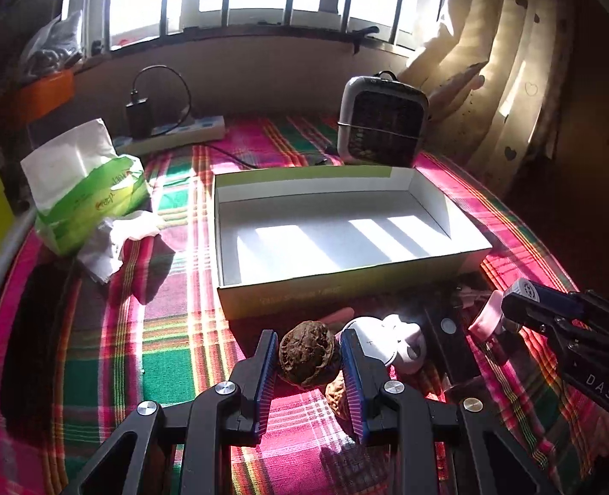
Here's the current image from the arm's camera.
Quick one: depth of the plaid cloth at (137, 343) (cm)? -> ~14.8 centimetres.
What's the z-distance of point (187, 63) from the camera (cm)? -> ~42.8 centimetres.
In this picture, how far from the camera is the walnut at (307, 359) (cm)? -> ~9.7 centimetres.
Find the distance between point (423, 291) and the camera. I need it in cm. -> ~20.4 centimetres.
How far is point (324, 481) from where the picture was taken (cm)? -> ~10.0 centimetres.
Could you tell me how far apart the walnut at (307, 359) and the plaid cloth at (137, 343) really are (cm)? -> ~13.0 centimetres.
